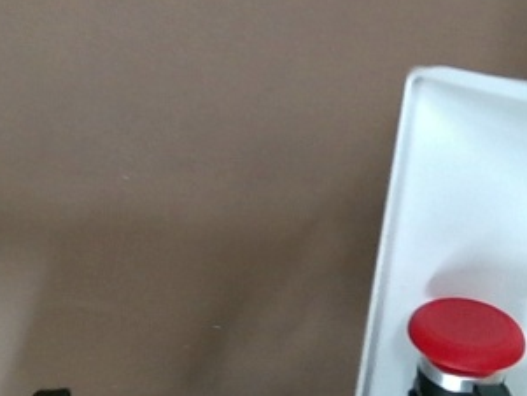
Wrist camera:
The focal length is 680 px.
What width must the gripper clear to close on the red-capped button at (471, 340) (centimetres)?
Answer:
About 3.5 centimetres, judging by the image.
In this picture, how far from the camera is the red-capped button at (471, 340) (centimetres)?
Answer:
The camera is 20.5 centimetres from the red-capped button at (471, 340).
